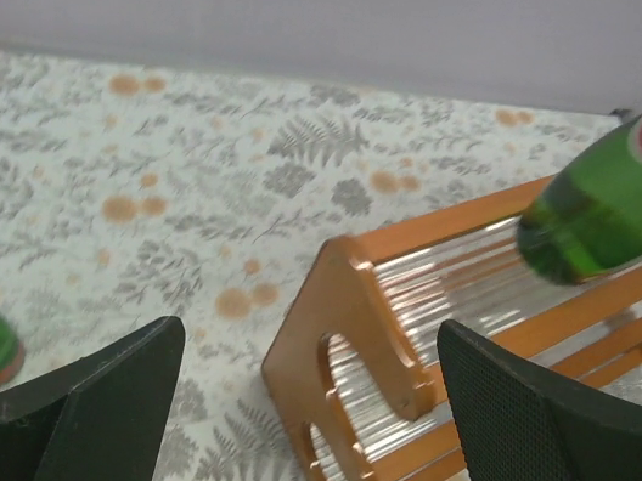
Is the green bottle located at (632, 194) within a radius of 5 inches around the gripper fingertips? No.
